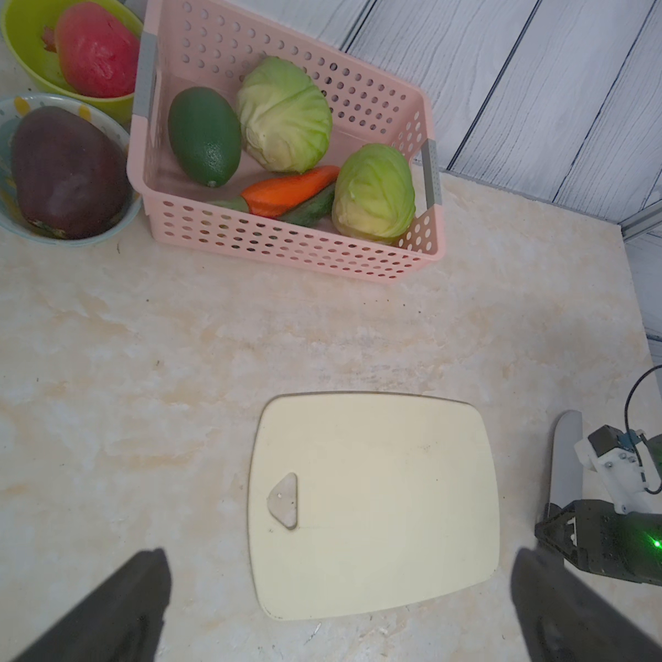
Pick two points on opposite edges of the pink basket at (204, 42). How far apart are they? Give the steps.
Actual size: about 30.4 cm
Edges: (133, 112), (437, 166)
Apparent size = sqrt((437 - 133)^2 + (166 - 112)^2) = 309 px
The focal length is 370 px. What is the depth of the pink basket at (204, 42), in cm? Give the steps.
Depth = focal length * actual size / apparent size = 370 * 30.4 / 309 = 36.4 cm
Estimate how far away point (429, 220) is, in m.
0.40
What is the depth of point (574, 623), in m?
0.07
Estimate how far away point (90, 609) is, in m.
0.07
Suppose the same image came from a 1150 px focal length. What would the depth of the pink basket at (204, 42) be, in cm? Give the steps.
Depth = focal length * actual size / apparent size = 1150 * 30.4 / 309 = 113.1 cm
